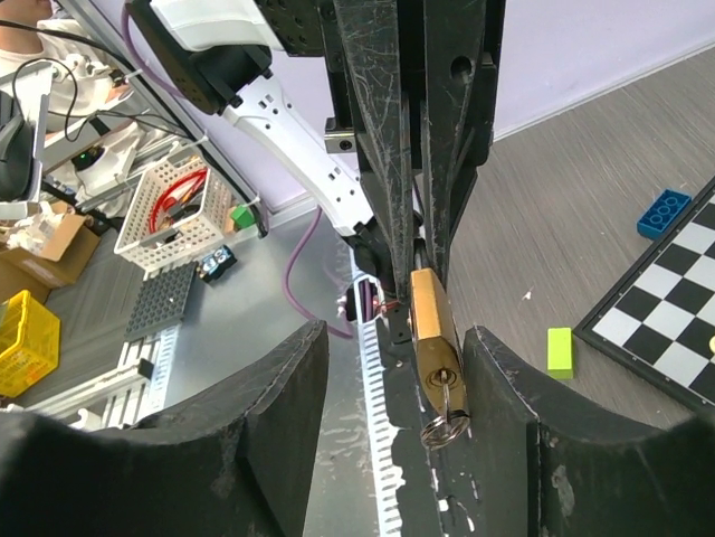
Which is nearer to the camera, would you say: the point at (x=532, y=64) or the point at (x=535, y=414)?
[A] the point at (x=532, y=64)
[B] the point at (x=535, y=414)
[B]

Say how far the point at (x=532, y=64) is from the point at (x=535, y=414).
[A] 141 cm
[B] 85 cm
[B]

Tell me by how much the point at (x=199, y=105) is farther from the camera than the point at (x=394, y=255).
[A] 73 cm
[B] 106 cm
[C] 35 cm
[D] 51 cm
[C]

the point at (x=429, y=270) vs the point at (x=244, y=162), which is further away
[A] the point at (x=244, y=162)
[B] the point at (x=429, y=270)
[A]

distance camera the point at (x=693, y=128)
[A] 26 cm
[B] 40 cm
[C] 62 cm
[C]

